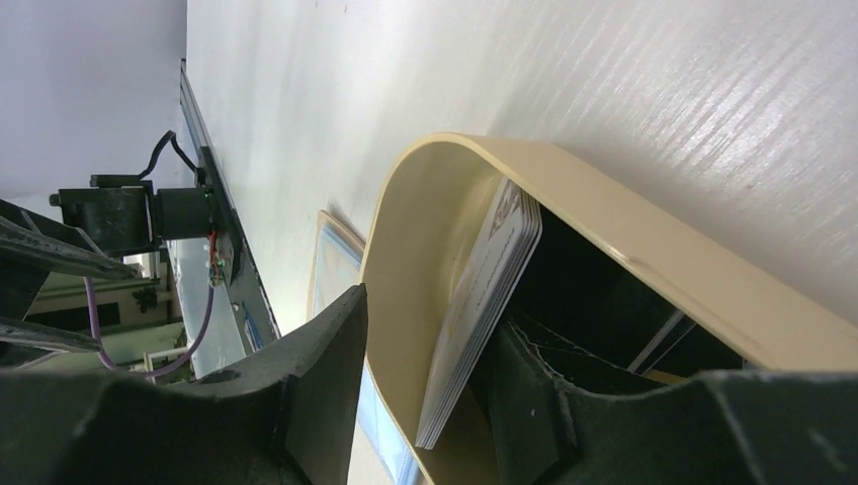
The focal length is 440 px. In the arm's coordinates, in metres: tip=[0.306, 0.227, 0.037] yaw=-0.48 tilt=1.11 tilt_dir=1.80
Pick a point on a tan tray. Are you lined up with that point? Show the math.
Tan tray: pixel (770, 322)
Where the gripper would land if lowered vertically: (454, 287)
Error right in the picture ≈ 0.097 m
Error up in the picture ≈ 0.015 m, ignoring height (the point only appears below the landing spot because of the viewpoint)
Picture right, in the arm's axes = (cos(yaw), sin(yaw)) = (cos(-0.48), sin(-0.48)) = (0.887, -0.462)
Picture up, in the arm's axes = (-sin(yaw), cos(yaw)) = (0.462, 0.887)
Move = error right × picture right + error up × picture up = 0.097 × (0.887, -0.462) + 0.015 × (0.462, 0.887) = (0.093, -0.032) m
Target = tip + move = (0.306, 0.227) + (0.093, -0.032) = (0.399, 0.195) m
Distance to move = √(0.093² + (-0.032)²) = 0.098 m
Lined up (within 0.02 m)? 0.098 ≥ 0.02, so no
